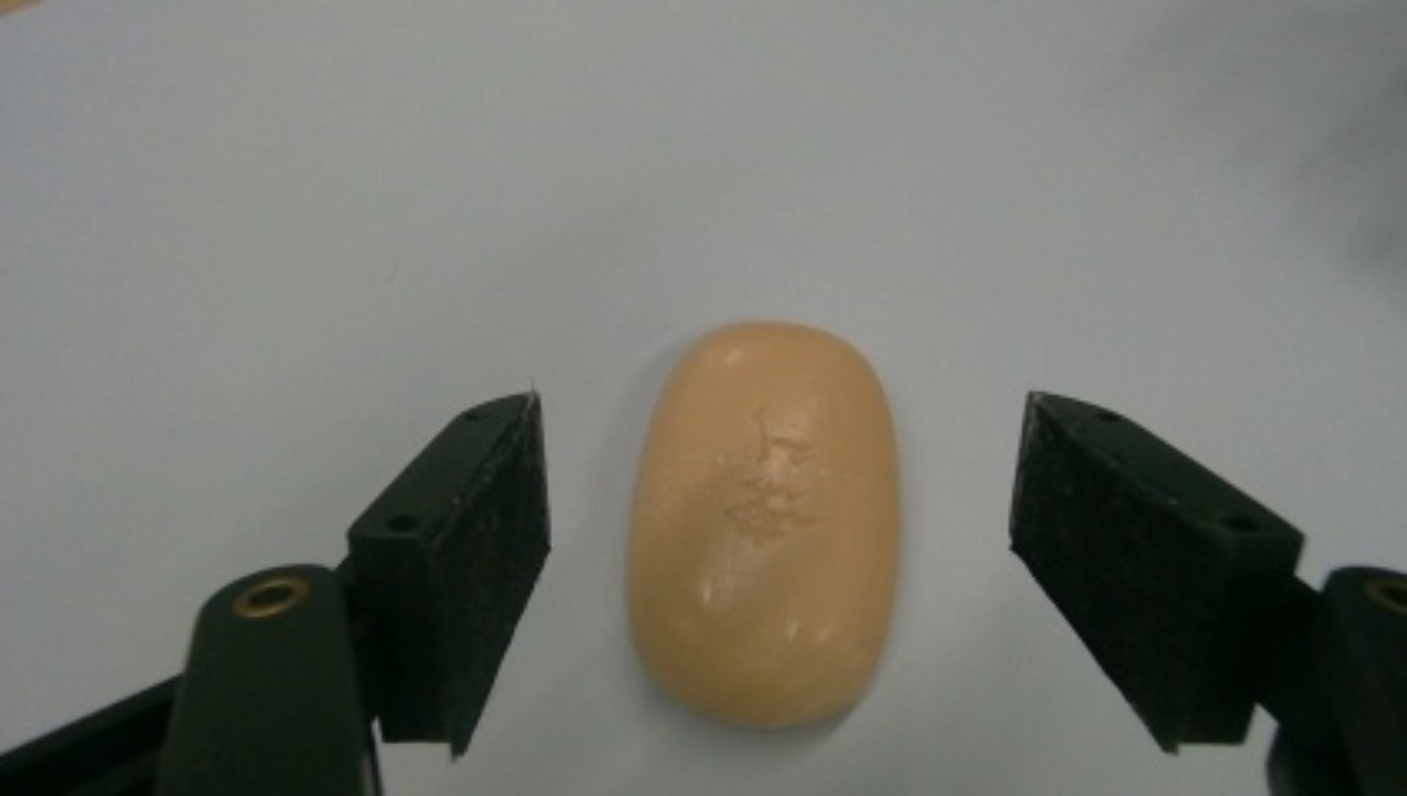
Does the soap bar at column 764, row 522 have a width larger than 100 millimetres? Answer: No
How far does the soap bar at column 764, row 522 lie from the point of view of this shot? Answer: 14.6 centimetres
